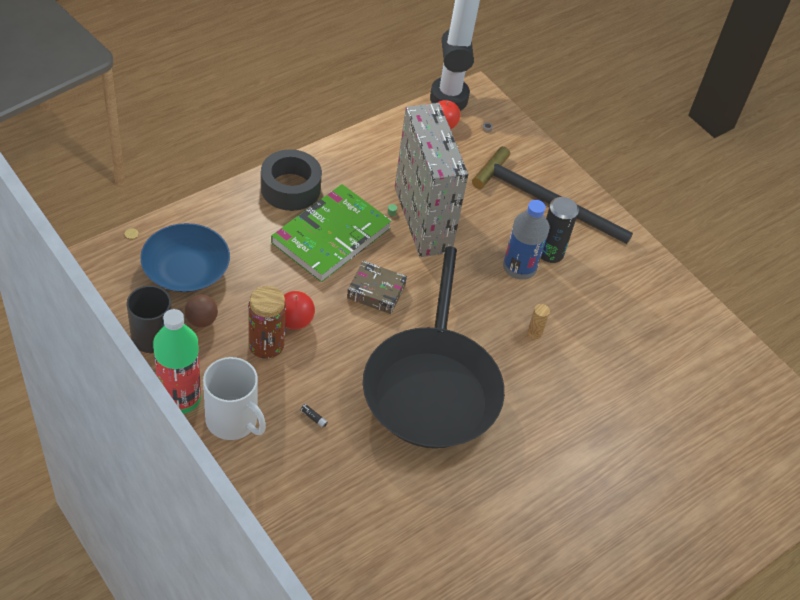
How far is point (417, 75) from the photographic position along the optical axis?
12.460ft

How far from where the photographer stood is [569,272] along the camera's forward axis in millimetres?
2240

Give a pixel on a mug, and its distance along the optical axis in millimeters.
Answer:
[232,386], 1971 millimeters

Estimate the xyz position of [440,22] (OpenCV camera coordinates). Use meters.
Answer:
(0.135, -0.922, 3.969)

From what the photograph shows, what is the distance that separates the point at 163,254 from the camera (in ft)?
7.086

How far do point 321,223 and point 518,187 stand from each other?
40.6 centimetres

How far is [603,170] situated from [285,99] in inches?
39.18

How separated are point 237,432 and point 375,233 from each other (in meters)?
0.495

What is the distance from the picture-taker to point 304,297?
2.066m

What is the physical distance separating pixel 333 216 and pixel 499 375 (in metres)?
0.460

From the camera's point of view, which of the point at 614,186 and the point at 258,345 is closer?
the point at 258,345

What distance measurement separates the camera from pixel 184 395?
192.8cm

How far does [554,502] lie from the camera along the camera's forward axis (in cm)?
193.7

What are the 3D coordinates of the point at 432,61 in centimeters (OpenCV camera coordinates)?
(10.5, -76.8, 384.6)

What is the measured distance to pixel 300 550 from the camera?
6.040ft

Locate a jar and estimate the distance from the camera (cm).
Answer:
[266, 322], 196.3 cm

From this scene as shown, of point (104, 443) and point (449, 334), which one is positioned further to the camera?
point (449, 334)

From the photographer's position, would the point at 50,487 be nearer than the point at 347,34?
Yes

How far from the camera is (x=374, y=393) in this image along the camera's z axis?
6.618ft
